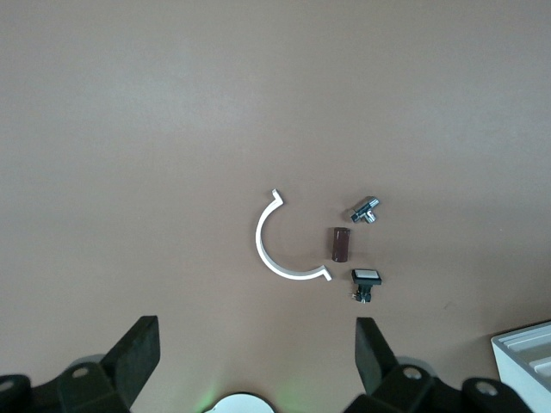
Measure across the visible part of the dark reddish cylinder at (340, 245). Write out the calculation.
Real span ≈ 6.6 cm
Edges: (339, 262), (342, 227)
Span in pixels = √((342 - 339)² + (262 - 227)²) = 35 px
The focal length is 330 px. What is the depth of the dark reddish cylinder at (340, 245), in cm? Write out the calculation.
Distance from the camera = focal length × real span / span in pixels = 330 × 6.6 / 35 = 62.2 cm
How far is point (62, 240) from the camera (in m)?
0.655
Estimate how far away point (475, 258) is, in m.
0.636
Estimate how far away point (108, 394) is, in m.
0.094
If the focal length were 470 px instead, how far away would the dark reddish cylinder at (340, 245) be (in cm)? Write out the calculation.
Distance from the camera = focal length × real span / span in pixels = 470 × 6.6 / 35 = 88.6 cm
